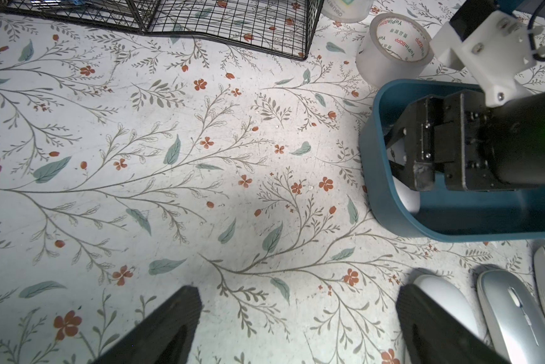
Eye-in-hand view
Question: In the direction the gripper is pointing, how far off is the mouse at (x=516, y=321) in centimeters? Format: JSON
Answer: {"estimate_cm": 5.8}

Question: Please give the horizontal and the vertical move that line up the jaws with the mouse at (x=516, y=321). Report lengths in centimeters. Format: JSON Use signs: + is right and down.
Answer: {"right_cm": 21.2, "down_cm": 12.1}

